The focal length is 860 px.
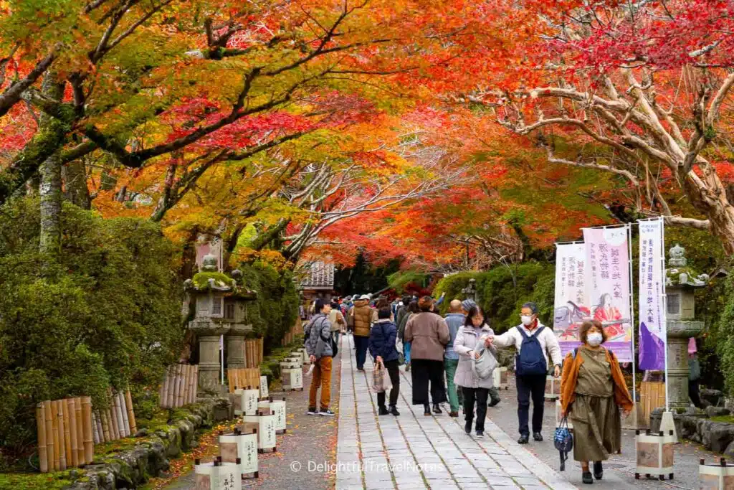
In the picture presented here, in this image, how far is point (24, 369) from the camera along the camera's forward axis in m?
7.62

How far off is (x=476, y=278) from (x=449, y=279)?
3387 millimetres

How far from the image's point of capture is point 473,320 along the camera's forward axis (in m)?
11.3

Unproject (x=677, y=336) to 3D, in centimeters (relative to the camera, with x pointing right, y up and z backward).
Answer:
(464, -137, -1279)

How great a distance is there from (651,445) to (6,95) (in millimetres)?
6847

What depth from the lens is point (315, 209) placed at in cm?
2502

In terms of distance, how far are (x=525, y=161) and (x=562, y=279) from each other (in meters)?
5.23

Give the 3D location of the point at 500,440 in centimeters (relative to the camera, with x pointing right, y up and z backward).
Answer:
(169, -247, -1080)

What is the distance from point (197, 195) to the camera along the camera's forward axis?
54.0 ft

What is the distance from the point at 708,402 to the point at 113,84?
467 inches

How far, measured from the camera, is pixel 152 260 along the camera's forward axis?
11078 millimetres

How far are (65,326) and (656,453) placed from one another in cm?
579

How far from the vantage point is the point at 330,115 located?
14.4 m

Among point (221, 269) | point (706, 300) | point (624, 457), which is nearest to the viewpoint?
point (624, 457)

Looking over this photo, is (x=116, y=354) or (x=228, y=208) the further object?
(x=228, y=208)

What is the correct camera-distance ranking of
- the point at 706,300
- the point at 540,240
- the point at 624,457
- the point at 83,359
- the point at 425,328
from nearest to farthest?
the point at 83,359 < the point at 624,457 < the point at 425,328 < the point at 706,300 < the point at 540,240

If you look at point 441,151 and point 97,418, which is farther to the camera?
point 441,151

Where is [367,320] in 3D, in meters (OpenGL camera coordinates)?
(0.01, -1.81, -20.58)

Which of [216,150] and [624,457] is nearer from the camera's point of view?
[624,457]

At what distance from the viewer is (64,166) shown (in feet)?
40.7

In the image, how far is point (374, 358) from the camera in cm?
1380

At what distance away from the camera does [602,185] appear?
1891 cm

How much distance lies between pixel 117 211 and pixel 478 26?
8.26m
